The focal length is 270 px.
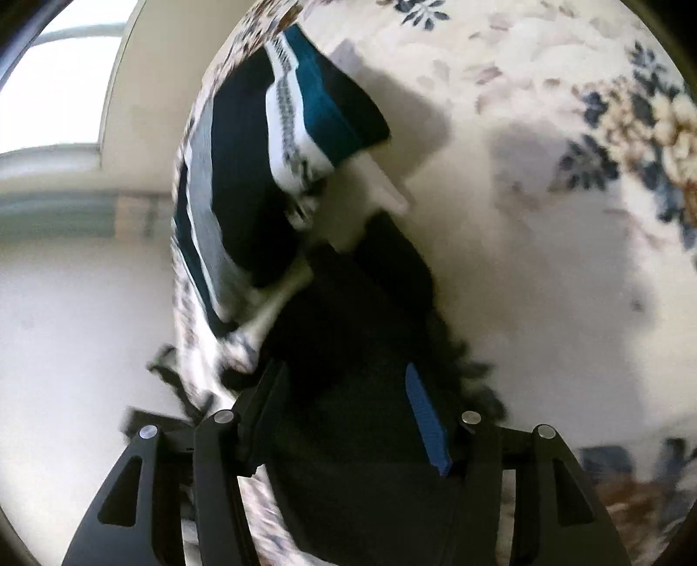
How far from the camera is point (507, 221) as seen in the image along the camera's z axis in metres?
0.117

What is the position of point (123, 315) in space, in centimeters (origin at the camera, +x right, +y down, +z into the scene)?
(-145.0, 13.2, 129.5)

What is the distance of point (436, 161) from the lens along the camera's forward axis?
0.139 meters

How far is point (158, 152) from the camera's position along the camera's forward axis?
1023 mm

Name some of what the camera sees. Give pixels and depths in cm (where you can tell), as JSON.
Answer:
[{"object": "bright window", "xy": [56, 87]}, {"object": "floral blanket", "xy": [545, 218], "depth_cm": 10.2}]

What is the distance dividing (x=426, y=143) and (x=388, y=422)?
0.168 meters

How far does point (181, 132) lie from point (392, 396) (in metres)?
1.503

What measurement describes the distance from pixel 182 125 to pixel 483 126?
4.733ft

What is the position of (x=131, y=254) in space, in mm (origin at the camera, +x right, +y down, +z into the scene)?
(-1542, -295, 1450)

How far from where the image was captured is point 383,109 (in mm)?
155

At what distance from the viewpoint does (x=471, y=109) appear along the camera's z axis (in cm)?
11.5

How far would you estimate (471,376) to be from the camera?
0.137 meters

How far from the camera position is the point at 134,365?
124.0cm

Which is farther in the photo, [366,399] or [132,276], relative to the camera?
[132,276]

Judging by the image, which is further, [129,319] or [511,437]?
[129,319]

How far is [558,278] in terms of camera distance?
0.101 meters

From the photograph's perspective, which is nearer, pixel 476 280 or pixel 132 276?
pixel 476 280

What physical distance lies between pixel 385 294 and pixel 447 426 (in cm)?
8.3
